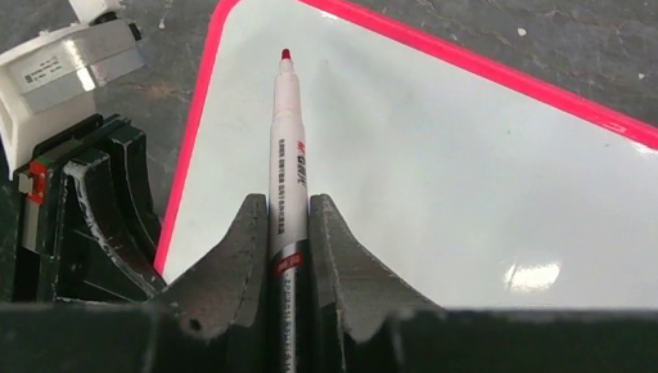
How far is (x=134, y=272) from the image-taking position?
261 millimetres

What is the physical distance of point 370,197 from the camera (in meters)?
0.215

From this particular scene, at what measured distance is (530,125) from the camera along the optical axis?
0.609 ft

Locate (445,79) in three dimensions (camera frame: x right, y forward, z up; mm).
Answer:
(39, 187, 36)

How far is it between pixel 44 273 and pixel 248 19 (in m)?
0.156

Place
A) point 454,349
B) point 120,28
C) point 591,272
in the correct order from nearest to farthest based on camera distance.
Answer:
1. point 454,349
2. point 591,272
3. point 120,28

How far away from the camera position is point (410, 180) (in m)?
0.207

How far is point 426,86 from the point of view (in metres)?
0.190

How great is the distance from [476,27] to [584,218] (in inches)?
11.30

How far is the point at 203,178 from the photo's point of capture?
0.233 meters

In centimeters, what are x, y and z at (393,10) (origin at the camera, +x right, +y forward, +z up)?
(5.2, 44.3, 14.2)

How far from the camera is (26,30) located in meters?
0.422

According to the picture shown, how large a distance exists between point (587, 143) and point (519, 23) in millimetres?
298

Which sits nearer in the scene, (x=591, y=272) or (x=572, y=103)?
(x=572, y=103)

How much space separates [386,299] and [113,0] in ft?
0.731

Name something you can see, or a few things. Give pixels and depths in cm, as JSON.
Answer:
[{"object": "red marker", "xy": [287, 153], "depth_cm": 14.1}]

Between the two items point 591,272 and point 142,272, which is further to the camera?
point 142,272

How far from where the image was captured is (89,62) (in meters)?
0.205
